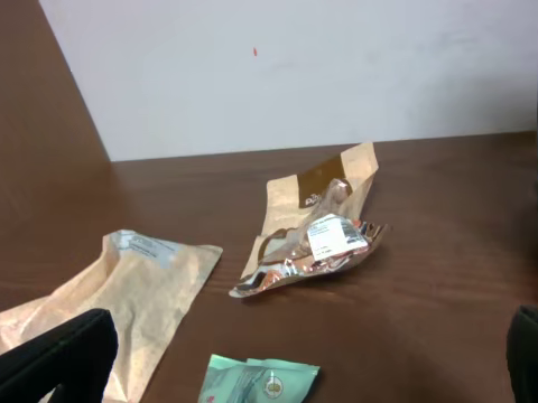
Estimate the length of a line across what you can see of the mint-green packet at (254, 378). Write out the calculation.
True size ≈ 7.5 cm
Edges: (205, 378), (314, 378)
Size in the image = 314 − 205 = 109 px
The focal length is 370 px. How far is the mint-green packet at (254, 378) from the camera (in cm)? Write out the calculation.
Depth = focal length × true size / size in the image = 370 × 7.5 / 109 = 25.5 cm
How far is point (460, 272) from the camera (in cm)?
33.3
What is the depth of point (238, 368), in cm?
24.6
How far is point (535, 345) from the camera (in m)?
0.079
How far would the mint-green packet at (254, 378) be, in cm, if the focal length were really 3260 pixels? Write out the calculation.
Depth = focal length × true size / size in the image = 3260 × 7.5 / 109 = 224.3 cm
